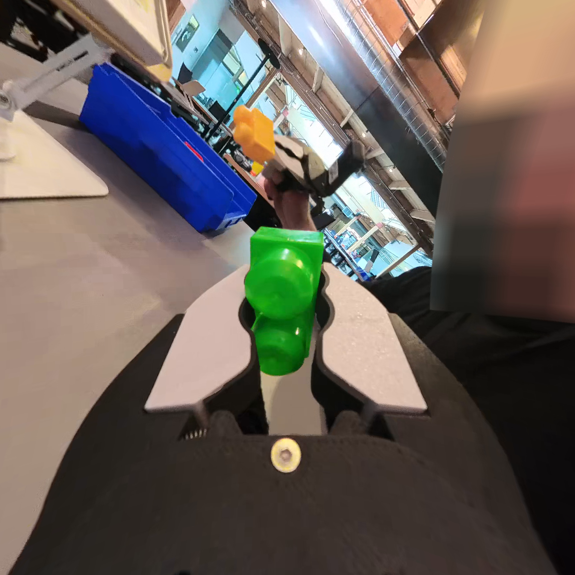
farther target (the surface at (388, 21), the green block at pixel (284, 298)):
the surface at (388, 21)
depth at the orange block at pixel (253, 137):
338 mm
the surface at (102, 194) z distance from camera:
309 mm
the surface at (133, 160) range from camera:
417 mm
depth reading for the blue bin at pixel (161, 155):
406 mm
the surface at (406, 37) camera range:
2944 mm
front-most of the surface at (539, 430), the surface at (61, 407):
the surface at (61, 407)
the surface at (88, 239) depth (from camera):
247 mm
